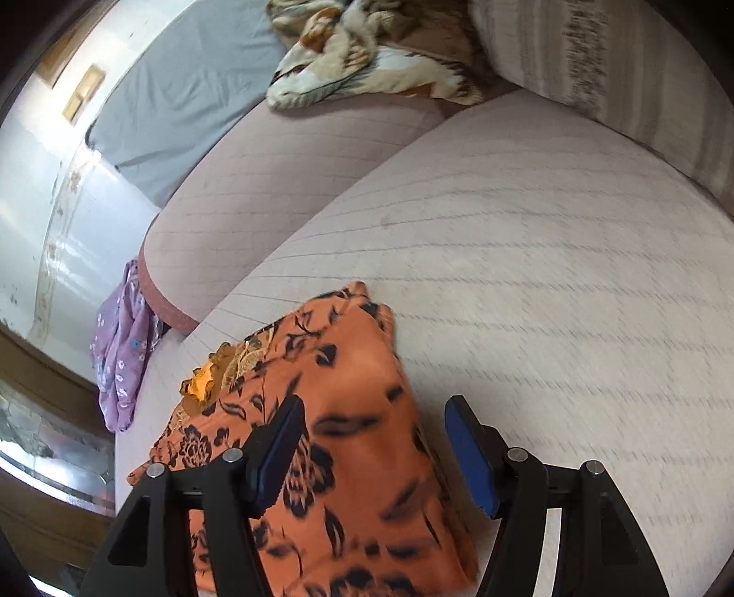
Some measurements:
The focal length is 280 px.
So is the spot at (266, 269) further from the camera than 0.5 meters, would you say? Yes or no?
No.

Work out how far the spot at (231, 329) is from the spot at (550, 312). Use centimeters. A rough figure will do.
39 centimeters.

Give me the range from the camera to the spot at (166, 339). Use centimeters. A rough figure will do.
55 centimeters.

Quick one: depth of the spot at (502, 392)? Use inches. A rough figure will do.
6 inches.

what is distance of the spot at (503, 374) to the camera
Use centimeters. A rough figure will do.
16 centimeters.

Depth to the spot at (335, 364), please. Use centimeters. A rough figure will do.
18 centimeters.

